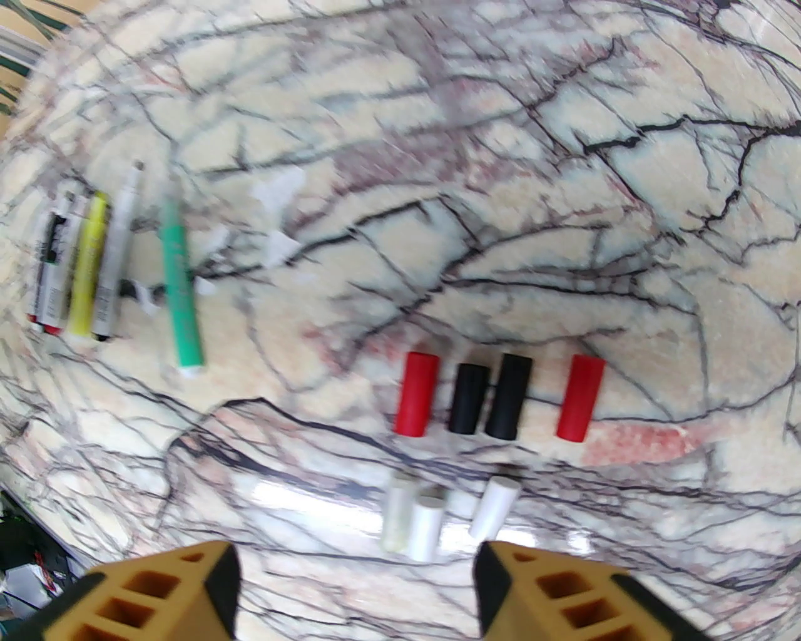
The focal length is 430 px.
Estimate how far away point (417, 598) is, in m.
0.193
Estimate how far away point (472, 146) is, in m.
0.196
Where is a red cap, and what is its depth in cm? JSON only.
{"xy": [588, 368], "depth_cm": 16.2}
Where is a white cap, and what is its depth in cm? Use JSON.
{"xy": [502, 491], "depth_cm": 17.1}
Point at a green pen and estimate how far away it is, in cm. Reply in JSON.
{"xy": [173, 236], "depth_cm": 24.5}
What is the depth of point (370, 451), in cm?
20.6
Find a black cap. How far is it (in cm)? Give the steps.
Pixel: (471, 377)
Edges: (461, 433), (475, 364)
Size in pixels = sqrt((475 - 461)^2 + (433 - 364)^2) = 70 px
Physical size: about 3.1 cm
Depth = focal length * physical size / size in pixels = 430 * 3.1 / 70 = 19.0 cm
